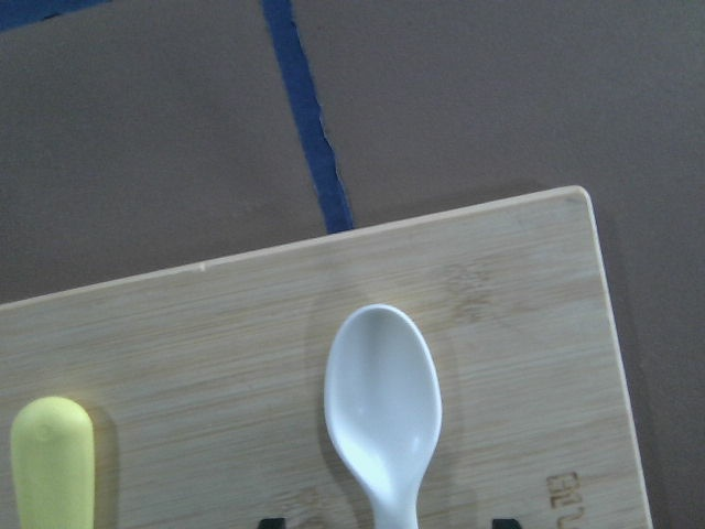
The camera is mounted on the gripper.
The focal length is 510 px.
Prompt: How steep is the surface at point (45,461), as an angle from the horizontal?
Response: 5°

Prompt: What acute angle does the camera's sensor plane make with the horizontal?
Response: 2°

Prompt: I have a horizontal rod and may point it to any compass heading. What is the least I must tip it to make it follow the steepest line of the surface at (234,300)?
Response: 1°

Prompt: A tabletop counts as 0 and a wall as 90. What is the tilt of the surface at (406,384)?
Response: 8°

